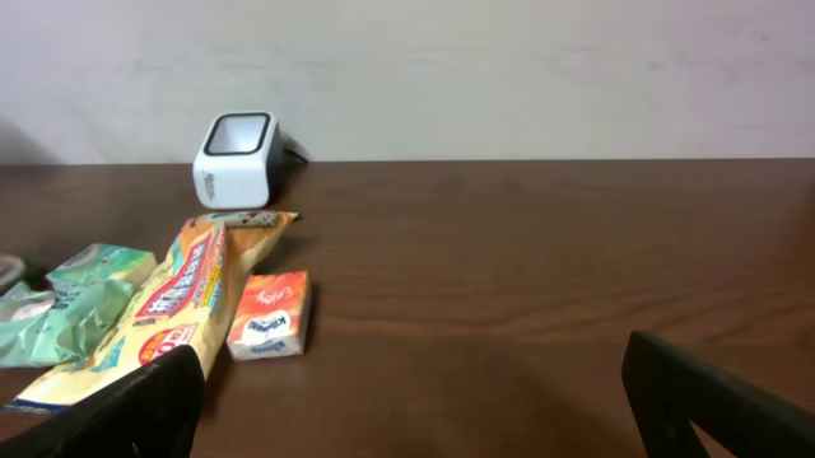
The true width of the orange box is 2.1 inches.
Along the camera's viewing axis, the orange box is 11.5 inches out.
When the yellow snack bag and the white barcode scanner are compared by camera distance, the farther is the white barcode scanner.
